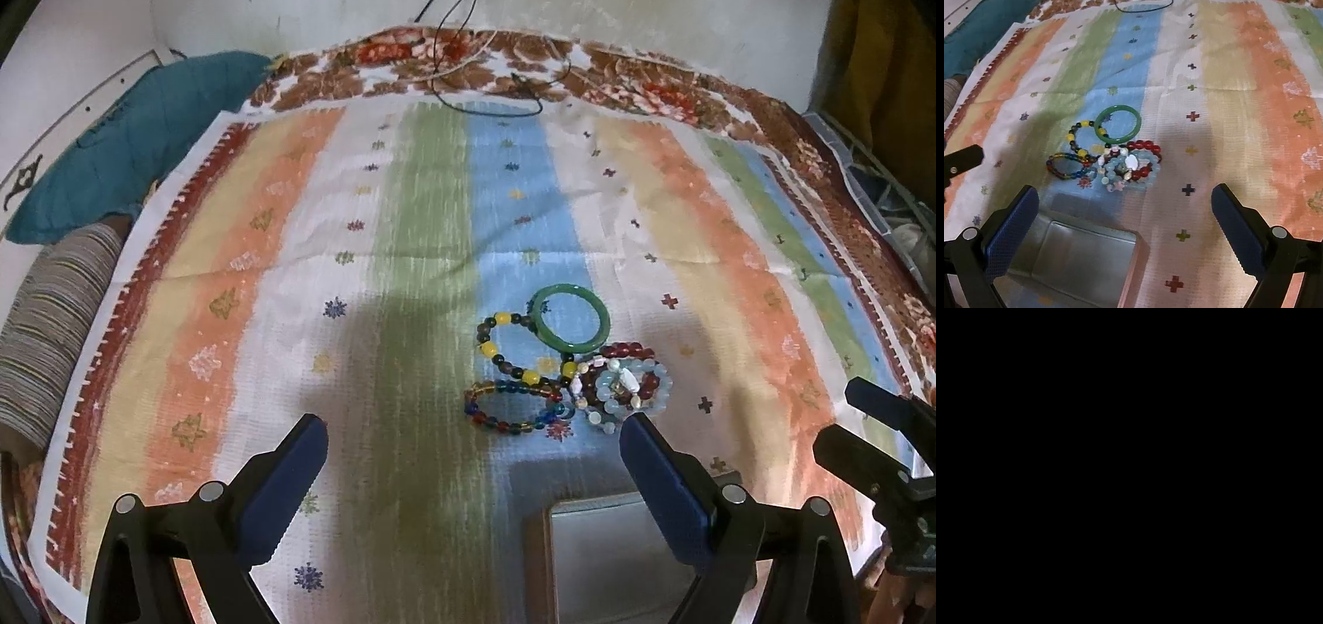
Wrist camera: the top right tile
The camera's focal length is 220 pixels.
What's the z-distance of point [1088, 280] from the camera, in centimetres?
Point [1088, 280] sits about 22.9 centimetres away.

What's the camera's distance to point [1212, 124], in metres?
Around 0.301 metres.

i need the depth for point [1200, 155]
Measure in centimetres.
Roughly 28.2 centimetres from the viewpoint.

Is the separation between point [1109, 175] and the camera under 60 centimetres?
yes

